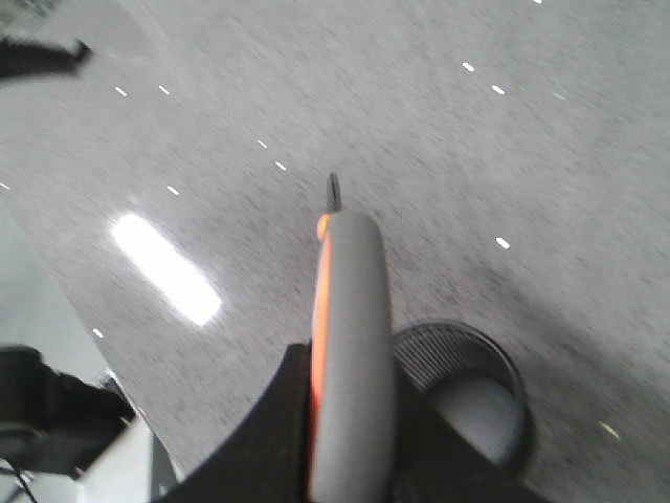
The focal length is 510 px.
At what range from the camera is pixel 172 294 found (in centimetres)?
50.6

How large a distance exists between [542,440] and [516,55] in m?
0.338

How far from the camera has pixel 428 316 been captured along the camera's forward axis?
1.276 ft

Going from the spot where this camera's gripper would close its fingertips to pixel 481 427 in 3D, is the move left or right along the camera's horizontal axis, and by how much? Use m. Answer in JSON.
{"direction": "right", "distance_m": 0.091}

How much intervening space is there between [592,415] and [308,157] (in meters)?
0.337

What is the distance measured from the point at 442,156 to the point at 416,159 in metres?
0.024

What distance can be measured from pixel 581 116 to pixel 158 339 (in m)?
0.420

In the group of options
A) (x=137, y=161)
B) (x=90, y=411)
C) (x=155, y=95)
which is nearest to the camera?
(x=90, y=411)

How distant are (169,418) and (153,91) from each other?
45.6 cm

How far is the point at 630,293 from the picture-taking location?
0.342 meters

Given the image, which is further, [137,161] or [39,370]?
[137,161]

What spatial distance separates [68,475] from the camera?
56.2 centimetres

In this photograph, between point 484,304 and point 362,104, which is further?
point 362,104

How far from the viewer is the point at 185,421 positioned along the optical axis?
43.1cm

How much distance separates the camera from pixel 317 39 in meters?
0.610

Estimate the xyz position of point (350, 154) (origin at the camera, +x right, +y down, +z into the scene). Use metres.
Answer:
(0.011, -0.084, 0.501)

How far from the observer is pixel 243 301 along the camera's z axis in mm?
468

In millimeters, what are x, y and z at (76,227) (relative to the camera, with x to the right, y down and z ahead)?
(-316, -15, 622)

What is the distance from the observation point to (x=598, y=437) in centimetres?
31.1

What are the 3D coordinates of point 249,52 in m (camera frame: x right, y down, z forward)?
(-0.114, -0.238, 0.654)

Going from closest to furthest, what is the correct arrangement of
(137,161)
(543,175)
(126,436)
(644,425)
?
(644,425), (543,175), (126,436), (137,161)

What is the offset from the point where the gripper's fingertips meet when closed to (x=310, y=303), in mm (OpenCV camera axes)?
(-25, 22, 320)

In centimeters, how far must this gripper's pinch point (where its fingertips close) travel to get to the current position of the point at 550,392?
26.3

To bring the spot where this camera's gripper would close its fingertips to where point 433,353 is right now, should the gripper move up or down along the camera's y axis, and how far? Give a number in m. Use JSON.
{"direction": "down", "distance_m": 0.038}

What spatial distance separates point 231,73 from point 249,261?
285mm

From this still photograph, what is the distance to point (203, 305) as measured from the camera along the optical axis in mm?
483

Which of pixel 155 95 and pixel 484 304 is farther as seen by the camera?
pixel 155 95
